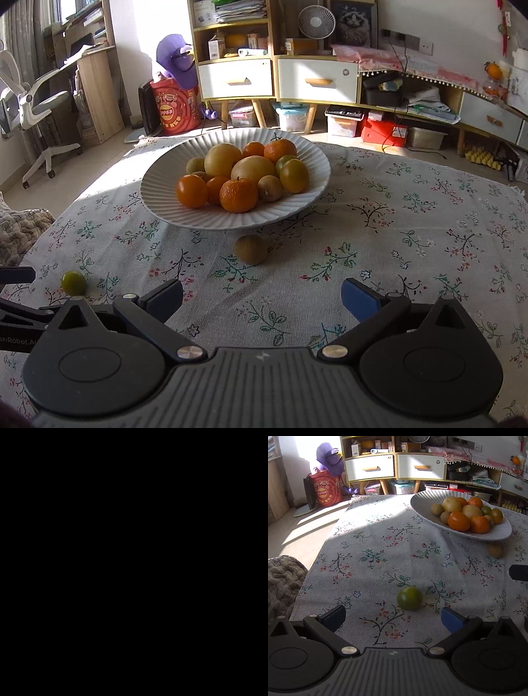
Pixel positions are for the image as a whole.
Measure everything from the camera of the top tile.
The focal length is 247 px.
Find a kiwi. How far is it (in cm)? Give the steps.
Position in the image: (250, 249)
Endpoints: (233, 250), (268, 250)
Span in pixels = 268 - 233 = 35 px
Actual span ~ 2.8 cm
Distance = focal length * actual span / span in pixels = 247 * 2.8 / 35 = 19.8 cm
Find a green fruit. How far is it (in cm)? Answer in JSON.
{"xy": [73, 282], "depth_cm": 17.4}
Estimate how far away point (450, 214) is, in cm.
23.3
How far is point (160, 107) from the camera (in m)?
1.198
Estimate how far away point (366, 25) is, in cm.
83.7
